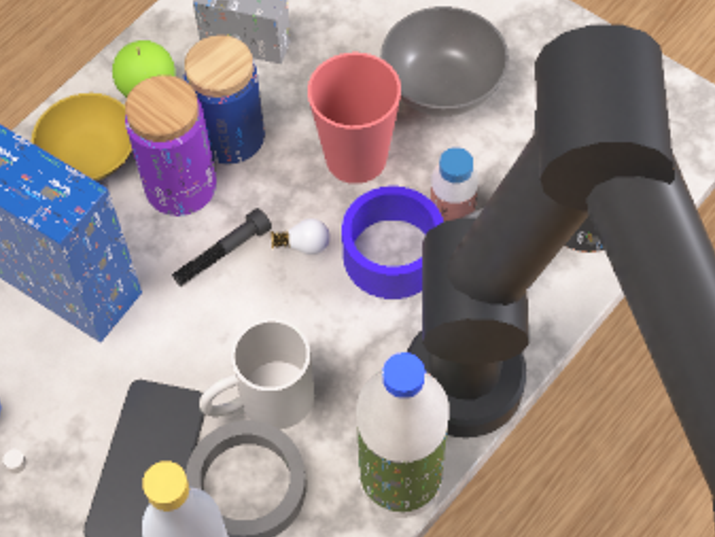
Can you tell if the box at (245, 18) is more than 300 cm away from the camera?

Nope.

Can you tell if point (452, 512) is more than 120 cm away from the camera?

Yep.

Can you tell if the bottle at (402, 438) is more than 200 cm away from the camera?

Nope.

Can you tell if point (194, 151) is more than 250 cm away from the camera?

Nope.

